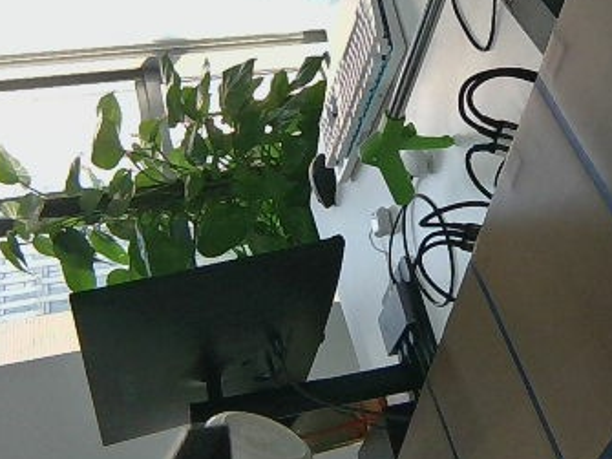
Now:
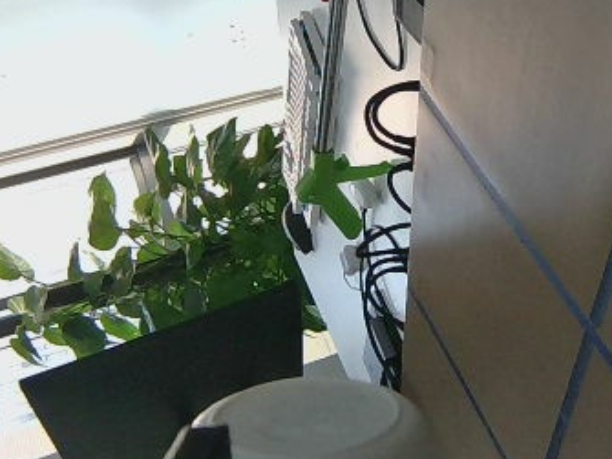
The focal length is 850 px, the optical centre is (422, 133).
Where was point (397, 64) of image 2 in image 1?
[484, 44]
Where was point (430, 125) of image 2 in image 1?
[541, 117]
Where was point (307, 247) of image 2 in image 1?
[330, 201]
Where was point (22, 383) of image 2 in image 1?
[72, 296]
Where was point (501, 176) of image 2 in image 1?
out of view
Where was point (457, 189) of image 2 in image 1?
[560, 182]
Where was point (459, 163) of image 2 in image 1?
[569, 158]
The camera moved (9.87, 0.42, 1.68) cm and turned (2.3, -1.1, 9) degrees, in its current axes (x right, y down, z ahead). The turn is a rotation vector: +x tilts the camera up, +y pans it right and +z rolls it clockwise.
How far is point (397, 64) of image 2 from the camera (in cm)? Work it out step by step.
In image 1: (484, 44)
Lens distortion: small
With the camera's turn undone = (484, 44) rotated by (-2.3, 1.1, -9) degrees = (488, 68)
Disparity in x = 488 - 397 = 91 px
Pixels from centre = 488 - 422 = 66 px
Depth = (focal length * move right - pixels from centre * move ahead) / disparity = (850 * 9.87 - 66 * 1.68) / 91 = (8389.5 - 110.88) / 91 = 8278.62 / 91 = 91.0 cm
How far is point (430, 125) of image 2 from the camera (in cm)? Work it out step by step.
In image 1: (541, 117)
Lens distortion: small
With the camera's turn undone = (541, 117) rotated by (-2.3, 1.1, -9) degrees = (556, 131)
Disparity in x = 556 - 430 = 126 px
Pixels from centre = 556 - 422 = 134 px
Depth = (focal length * move right - pixels from centre * move ahead) / disparity = (850 * 9.87 - 134 * 1.68) / 126 = (8389.5 - 225.12) / 126 = 8164.38 / 126 = 64.8 cm
